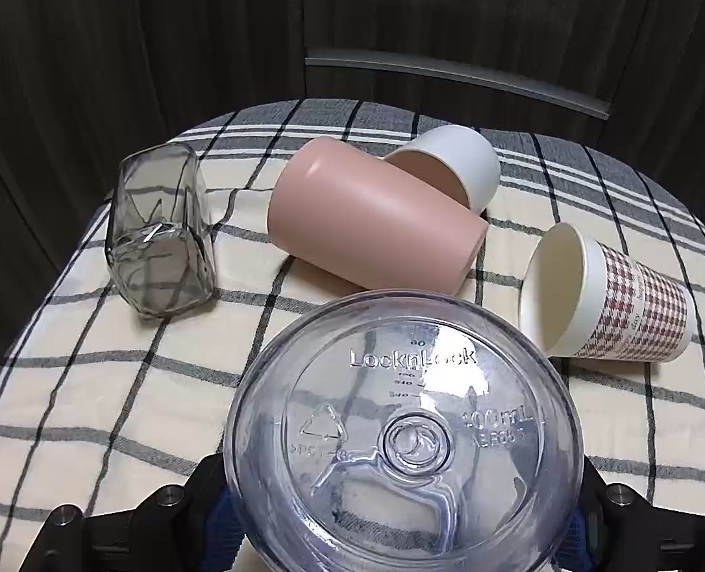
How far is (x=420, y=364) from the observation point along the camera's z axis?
2.73 inches

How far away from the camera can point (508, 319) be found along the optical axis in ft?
0.738

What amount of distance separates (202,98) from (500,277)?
2.721 feet

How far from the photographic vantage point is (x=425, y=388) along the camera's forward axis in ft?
0.218

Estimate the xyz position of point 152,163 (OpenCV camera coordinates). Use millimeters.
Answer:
(-127, -78, 220)

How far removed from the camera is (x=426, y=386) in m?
0.067

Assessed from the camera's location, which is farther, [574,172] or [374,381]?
[574,172]

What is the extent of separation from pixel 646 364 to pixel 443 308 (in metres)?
0.210

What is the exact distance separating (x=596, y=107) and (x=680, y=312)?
0.632 meters

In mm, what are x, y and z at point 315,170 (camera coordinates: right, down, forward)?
(-20, -60, 201)

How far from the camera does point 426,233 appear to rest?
0.190 metres

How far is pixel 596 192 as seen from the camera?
308 millimetres

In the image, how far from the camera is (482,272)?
0.248 m

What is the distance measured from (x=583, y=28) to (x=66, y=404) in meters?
0.823

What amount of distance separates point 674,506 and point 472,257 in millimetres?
184

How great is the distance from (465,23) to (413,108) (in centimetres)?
20.3

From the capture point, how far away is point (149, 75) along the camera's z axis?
0.756 metres

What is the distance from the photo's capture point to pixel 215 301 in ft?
0.766

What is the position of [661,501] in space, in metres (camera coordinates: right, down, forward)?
(0.165, 0.116, 0.143)

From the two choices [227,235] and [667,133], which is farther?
[667,133]

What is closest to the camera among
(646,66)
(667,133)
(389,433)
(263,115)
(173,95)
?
(389,433)

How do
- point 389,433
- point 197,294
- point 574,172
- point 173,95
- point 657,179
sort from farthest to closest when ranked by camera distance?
1. point 173,95
2. point 657,179
3. point 574,172
4. point 197,294
5. point 389,433

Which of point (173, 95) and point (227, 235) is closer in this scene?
point (227, 235)
